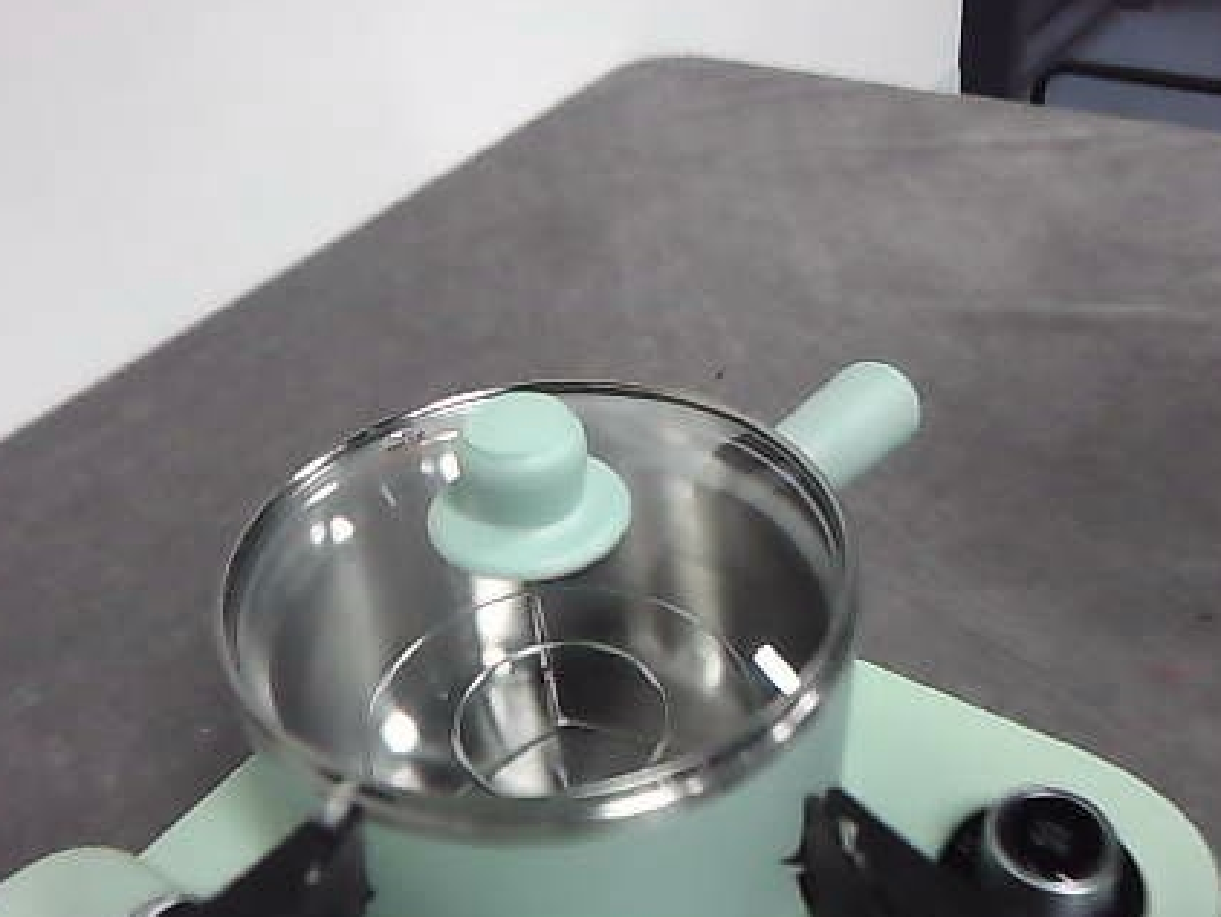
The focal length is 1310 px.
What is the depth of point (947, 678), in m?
0.48
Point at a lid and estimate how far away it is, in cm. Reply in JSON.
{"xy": [568, 658], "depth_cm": 37.5}
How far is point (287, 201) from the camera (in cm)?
76.0
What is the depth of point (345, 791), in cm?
27.9
